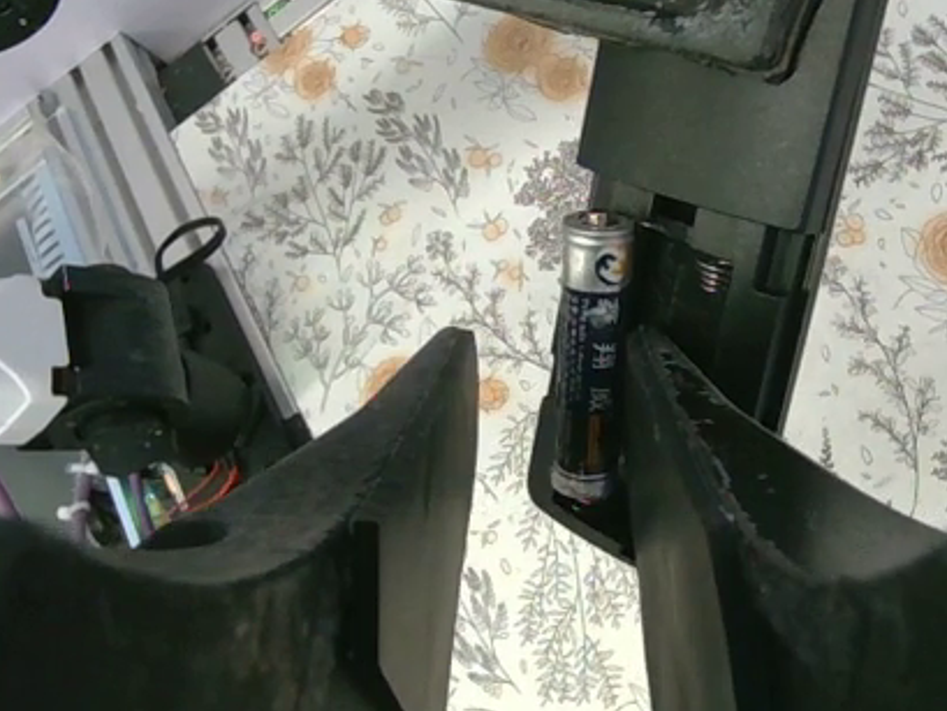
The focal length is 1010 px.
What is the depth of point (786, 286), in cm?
13.1
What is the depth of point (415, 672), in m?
0.094
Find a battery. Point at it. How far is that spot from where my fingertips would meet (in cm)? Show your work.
Where the fingertips would meet: pixel (548, 350), depth ≈ 14.9 cm
Battery: pixel (589, 371), depth ≈ 14.4 cm
Forward = object depth − fingertip depth = 14.4 − 14.9 = -0.5 cm
Right of the fingertips ≈ 0.6 cm
Down from the fingertips ≈ 0.2 cm
Distance = √(forward² + right² + down²) = √((-0.5)² + 0.6² + 0.2²) = 0.8 cm
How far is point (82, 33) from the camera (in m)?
0.713
